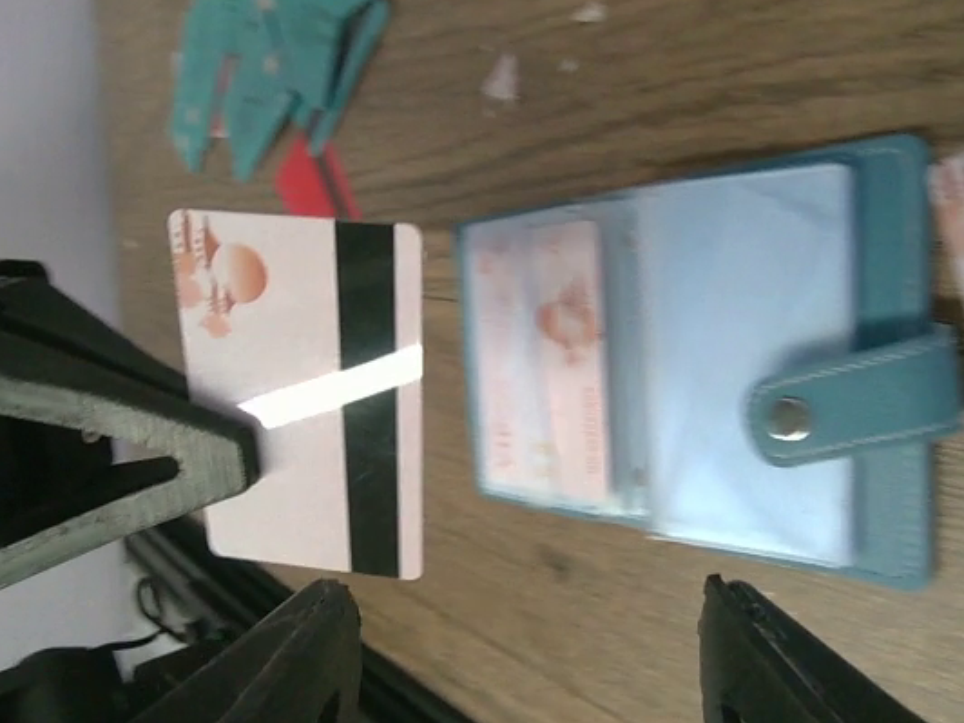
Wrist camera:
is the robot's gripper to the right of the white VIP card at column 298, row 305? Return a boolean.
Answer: true
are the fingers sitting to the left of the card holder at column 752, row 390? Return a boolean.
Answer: true
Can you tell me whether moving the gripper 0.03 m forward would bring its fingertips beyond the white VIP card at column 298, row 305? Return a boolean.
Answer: false
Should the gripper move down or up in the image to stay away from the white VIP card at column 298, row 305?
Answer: down
